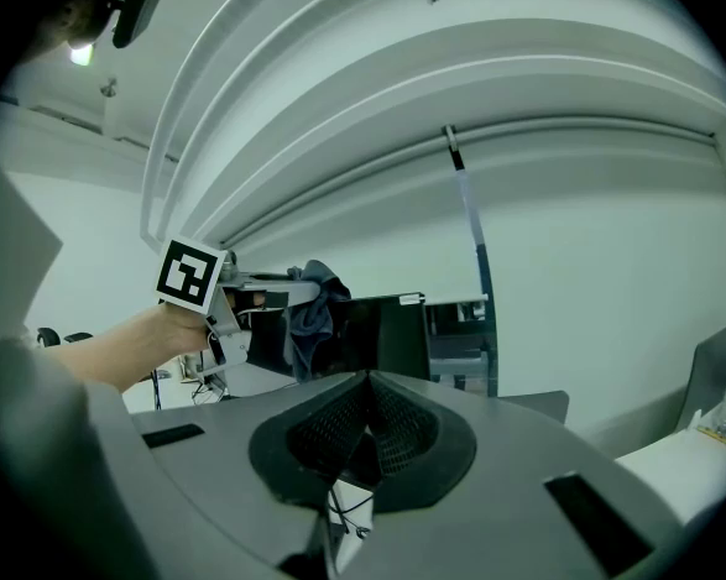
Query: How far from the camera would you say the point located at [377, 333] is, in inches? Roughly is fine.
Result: around 9 inches
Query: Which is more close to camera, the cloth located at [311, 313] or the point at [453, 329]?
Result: the cloth located at [311, 313]
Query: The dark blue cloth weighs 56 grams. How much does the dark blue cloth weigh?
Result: The dark blue cloth weighs 56 grams.
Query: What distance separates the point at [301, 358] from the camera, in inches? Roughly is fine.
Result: around 10 inches
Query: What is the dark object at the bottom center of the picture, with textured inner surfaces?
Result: It is the pair of black gripper fingers belonging to the device the camera is on.
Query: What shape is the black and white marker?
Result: Square
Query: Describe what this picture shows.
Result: A fisheye view from a gripper shows a white room where a hand works another gripper holding a dark blue cloth near a black, screen-like panel.
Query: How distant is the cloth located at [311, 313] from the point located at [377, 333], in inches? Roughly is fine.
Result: around 4 inches
